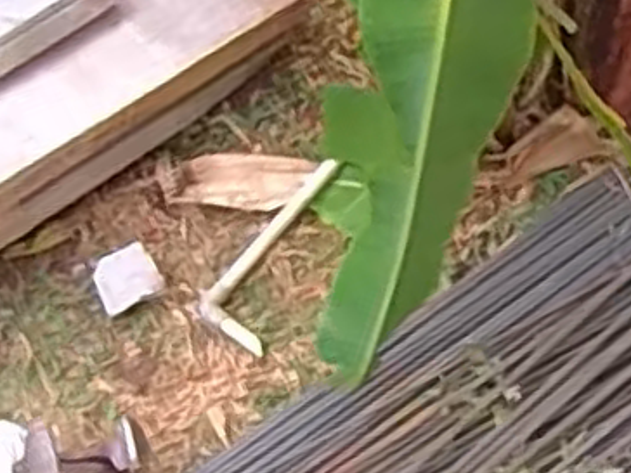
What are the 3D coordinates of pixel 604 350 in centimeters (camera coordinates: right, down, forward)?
(40.0, 15.8, 152.0)

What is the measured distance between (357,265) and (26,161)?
2.197ft

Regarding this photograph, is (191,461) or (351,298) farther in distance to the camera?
(191,461)

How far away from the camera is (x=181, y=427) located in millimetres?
1652

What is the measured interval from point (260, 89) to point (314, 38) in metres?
0.138

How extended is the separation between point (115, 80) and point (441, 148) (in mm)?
763

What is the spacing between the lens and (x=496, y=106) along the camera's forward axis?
1.251 m

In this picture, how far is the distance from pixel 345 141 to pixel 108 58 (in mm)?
421

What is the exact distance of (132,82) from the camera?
1.830m

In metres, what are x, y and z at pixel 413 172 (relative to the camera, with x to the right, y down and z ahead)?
(0.112, -0.073, 1.266)

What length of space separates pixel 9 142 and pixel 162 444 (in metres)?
0.530

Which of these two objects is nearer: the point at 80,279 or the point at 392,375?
the point at 392,375

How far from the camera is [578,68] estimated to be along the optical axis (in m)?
1.505

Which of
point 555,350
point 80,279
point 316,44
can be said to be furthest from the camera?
point 316,44

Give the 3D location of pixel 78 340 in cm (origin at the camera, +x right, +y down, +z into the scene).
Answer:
(-37.6, 16.5, 176.0)

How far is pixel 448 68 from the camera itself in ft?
4.058

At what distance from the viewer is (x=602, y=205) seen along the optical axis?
161.2cm

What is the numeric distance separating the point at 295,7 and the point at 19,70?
0.468 meters

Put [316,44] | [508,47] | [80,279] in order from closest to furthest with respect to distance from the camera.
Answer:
1. [508,47]
2. [80,279]
3. [316,44]

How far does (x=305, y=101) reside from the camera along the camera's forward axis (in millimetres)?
1918

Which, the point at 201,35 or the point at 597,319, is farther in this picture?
the point at 201,35

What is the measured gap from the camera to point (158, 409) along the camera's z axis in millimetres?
1677

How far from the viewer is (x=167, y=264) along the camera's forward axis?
5.945ft
